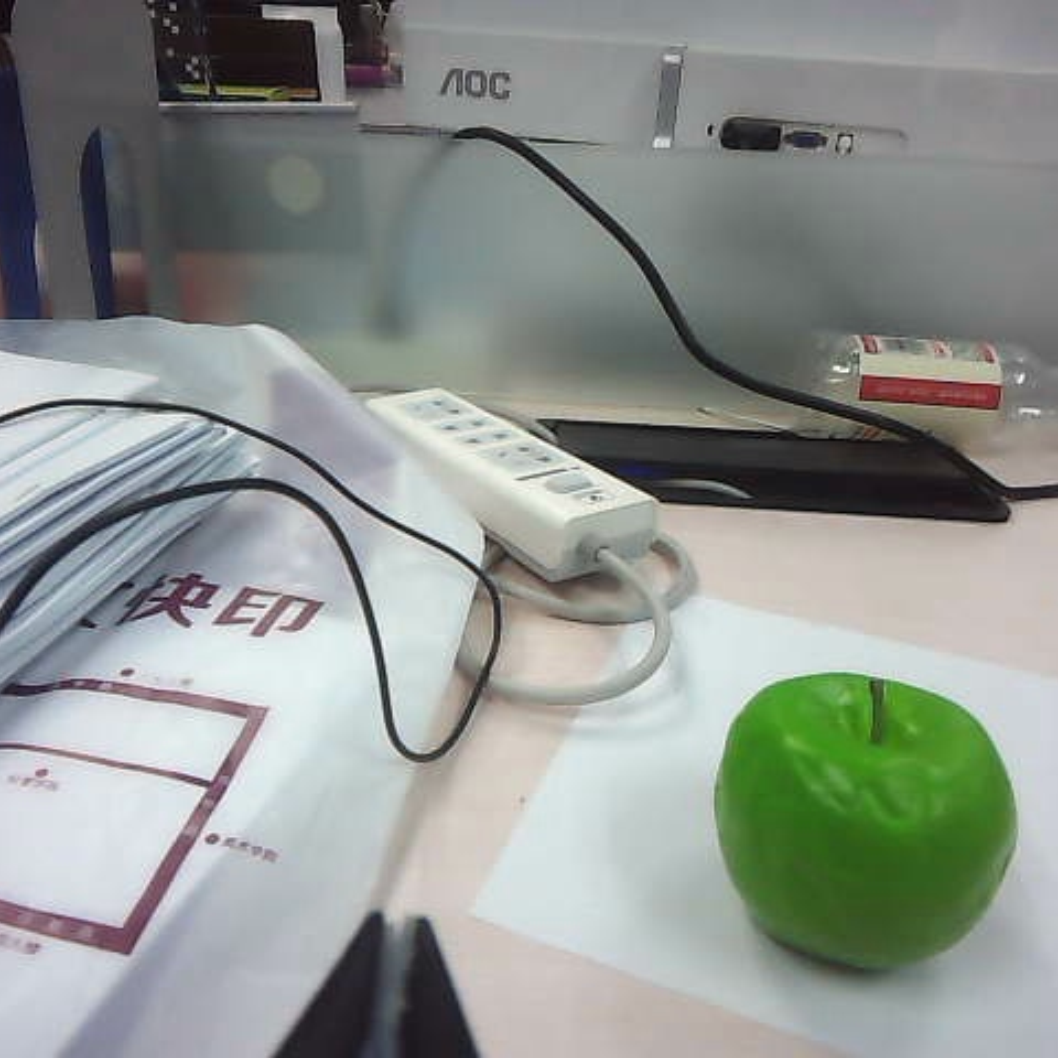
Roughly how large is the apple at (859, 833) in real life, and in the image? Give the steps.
True size ≈ 7.8 cm
Opposite edges: (828, 960), (897, 684)
Apparent size = √((897 − 828)² + (960 − 684)²) = 284 px
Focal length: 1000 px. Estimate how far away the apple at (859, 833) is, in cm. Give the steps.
Depth = focal length × true size ÷ apparent size = 1000 × 7.8 ÷ 284 = 27.5 cm
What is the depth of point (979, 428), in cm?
60.5
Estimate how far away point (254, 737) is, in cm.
32.2
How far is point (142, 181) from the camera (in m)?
0.602
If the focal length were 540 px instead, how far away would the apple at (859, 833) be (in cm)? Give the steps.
Depth = focal length × true size ÷ apparent size = 540 × 7.8 ÷ 284 = 14.8 cm
